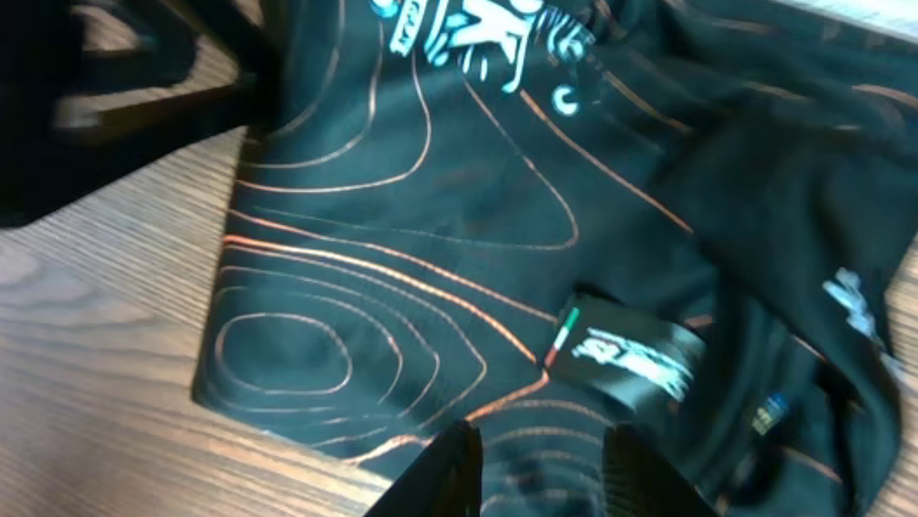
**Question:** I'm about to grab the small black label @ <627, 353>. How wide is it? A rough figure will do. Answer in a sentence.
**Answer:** The width of the small black label @ <627, 353> is 3 centimetres.

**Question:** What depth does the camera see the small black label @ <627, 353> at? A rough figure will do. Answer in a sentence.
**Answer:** The camera sees the small black label @ <627, 353> at a depth of 18 centimetres.

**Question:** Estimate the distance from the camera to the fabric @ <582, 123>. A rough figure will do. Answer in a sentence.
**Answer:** From where the picture was taken, the fabric @ <582, 123> is about 17 centimetres away.

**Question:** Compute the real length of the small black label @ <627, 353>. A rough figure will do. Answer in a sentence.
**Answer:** The length of the small black label @ <627, 353> is about 4 centimetres.

